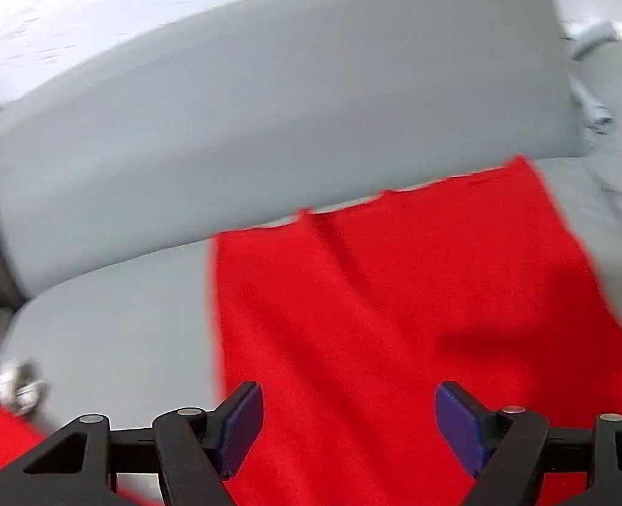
greater camera distance (the grey sofa at (113, 323), the red garment at (393, 294)) ... The grey sofa.
distance camera to the surface at (77, 213) ... 61 centimetres.
direct distance the grey sofa at (113, 323)–the surface at (509, 368) ... 44 centimetres.
the surface at (509, 368) camera distance ... 33 centimetres.
the surface at (0, 114) observed depth ... 58 centimetres.
the surface at (426, 1) depth estimate ... 50 centimetres.
less depth (the surface at (21, 471) vs the surface at (48, 30)) ... The surface at (21, 471).
the surface at (416, 175) distance to camera ... 59 centimetres.
